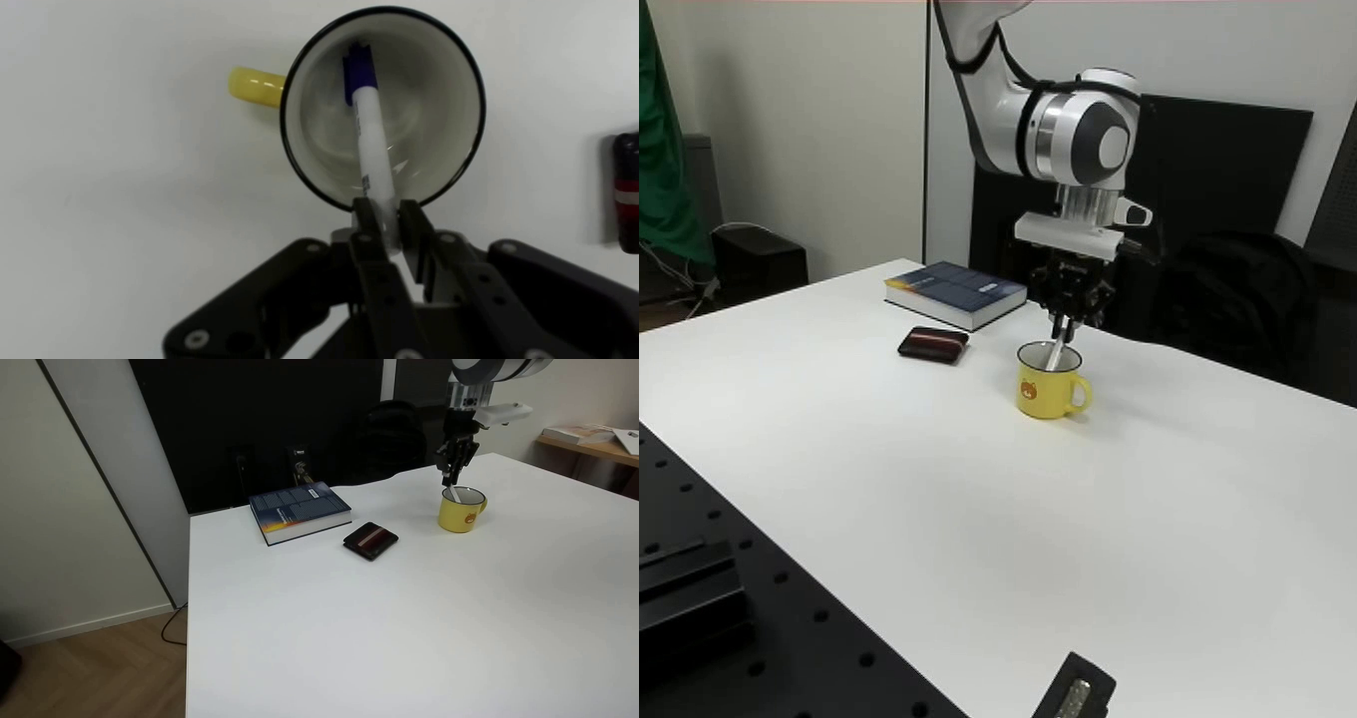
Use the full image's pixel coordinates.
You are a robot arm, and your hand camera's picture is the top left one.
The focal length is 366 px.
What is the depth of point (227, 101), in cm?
24.7
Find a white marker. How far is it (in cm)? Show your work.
Pixel: (374, 139)
Edges: (357, 150), (387, 145)
Apparent size = sqrt((387 - 357)^2 + (150 - 145)^2) = 30 px
True size ≈ 1.5 cm
Depth = focal length * true size / apparent size = 366 * 1.5 / 30 = 18.3 cm
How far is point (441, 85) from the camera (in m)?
0.196
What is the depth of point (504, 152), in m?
0.263
